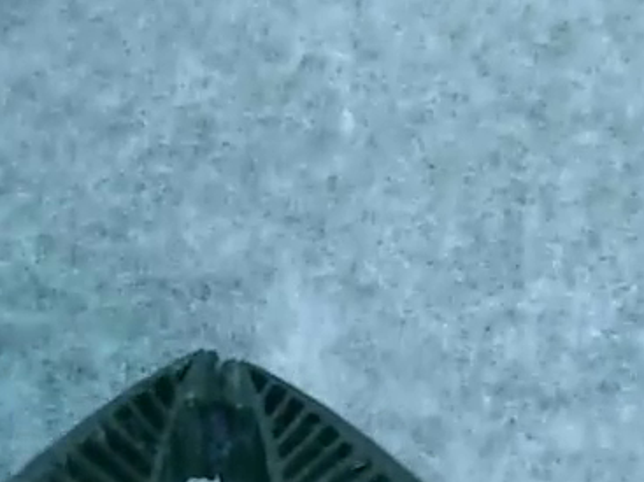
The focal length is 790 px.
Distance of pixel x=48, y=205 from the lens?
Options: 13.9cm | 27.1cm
13.9cm
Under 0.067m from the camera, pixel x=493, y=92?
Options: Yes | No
No
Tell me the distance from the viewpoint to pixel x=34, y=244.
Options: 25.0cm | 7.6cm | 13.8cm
13.8cm
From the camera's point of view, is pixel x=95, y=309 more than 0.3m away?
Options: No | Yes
No
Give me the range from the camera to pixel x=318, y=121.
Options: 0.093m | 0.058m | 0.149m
0.149m
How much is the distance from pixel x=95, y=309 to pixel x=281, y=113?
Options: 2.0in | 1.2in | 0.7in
2.0in
